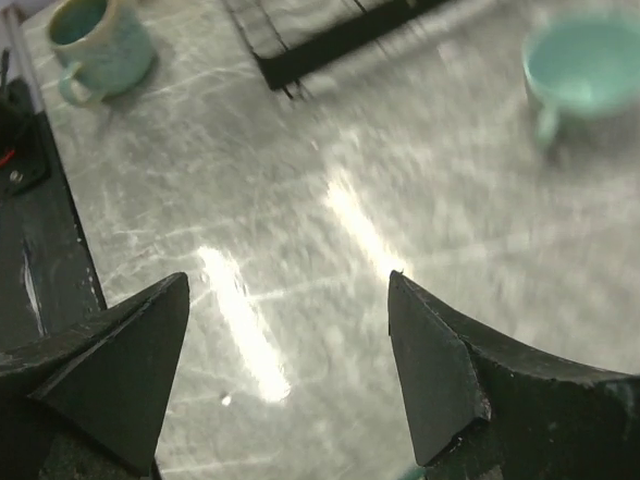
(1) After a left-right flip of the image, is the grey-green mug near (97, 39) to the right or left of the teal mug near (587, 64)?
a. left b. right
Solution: b.
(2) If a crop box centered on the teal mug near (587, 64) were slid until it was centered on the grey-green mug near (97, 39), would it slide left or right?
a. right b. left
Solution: b.
